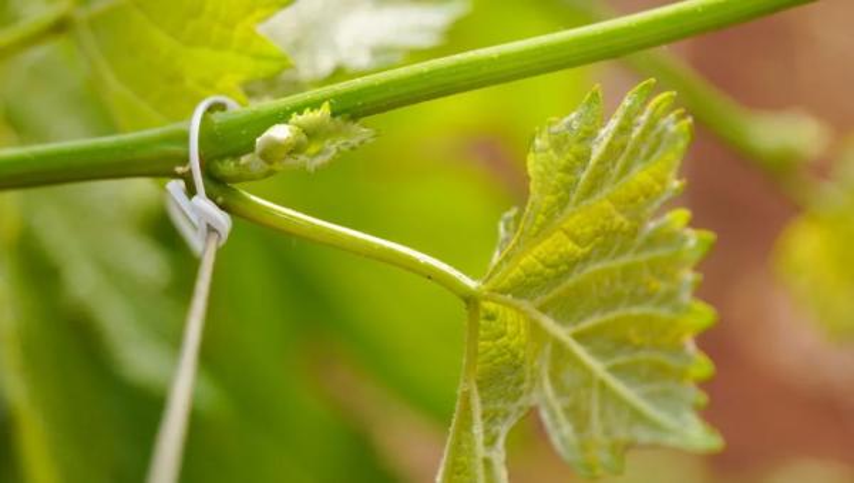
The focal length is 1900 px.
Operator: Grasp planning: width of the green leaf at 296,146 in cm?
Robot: Maybe 0.7 cm.
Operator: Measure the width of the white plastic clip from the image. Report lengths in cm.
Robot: My estimate is 1.0 cm.
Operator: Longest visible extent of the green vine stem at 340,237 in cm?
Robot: It measures roughly 4.0 cm.
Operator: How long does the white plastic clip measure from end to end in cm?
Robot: 2.1 cm end to end.
